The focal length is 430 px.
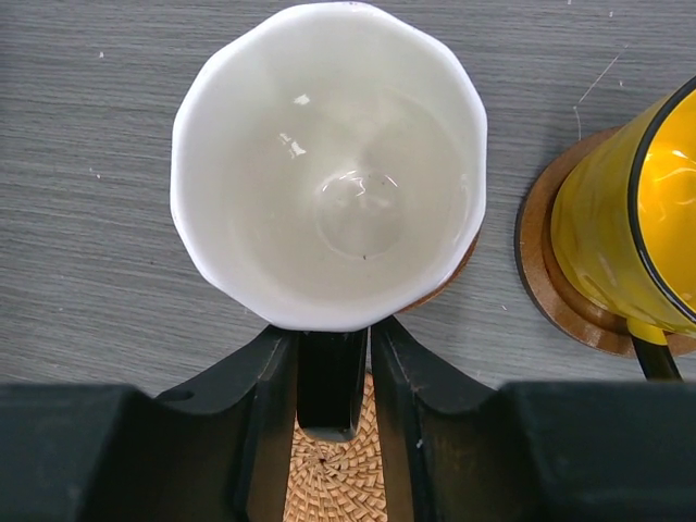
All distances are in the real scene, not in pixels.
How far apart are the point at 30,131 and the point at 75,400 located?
0.296 metres

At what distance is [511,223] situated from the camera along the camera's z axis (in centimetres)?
21.5

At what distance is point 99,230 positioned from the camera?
0.822 ft

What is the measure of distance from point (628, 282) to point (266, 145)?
12.1 centimetres

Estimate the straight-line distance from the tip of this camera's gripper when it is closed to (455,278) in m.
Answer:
0.093

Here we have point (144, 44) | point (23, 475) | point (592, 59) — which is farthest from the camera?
point (144, 44)

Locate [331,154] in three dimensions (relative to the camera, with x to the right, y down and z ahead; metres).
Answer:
(-0.003, -0.035, 0.134)

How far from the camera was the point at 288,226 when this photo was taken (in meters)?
0.132

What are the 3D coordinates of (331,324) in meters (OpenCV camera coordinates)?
(-0.003, 0.015, 0.109)

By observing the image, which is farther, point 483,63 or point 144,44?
point 144,44

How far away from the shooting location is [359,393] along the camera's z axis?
125 mm

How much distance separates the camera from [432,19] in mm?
222

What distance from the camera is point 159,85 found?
245 millimetres

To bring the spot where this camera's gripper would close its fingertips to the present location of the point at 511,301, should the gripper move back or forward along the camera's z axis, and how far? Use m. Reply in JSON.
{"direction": "forward", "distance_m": 0.066}

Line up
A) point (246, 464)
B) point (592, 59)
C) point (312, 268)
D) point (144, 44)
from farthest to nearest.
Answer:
point (144, 44) → point (592, 59) → point (312, 268) → point (246, 464)

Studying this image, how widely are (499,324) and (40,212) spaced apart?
27.3 centimetres

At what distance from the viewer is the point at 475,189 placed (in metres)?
0.108

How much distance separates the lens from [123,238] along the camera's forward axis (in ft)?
0.815

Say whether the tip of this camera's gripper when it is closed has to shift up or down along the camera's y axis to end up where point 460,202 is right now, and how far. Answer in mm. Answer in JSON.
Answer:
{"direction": "up", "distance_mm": 34}

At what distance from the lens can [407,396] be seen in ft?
0.237

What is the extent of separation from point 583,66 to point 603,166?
0.318 feet

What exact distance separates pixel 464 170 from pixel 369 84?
1.41 inches

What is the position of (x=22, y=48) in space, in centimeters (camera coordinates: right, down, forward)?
(-19.6, -13.3, 25.9)

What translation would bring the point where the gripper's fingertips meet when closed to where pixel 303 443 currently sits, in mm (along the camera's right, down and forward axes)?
(-18, 76, 76)

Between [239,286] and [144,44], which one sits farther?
[144,44]

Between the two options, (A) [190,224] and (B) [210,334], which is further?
(B) [210,334]

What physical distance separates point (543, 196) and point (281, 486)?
17.5 cm
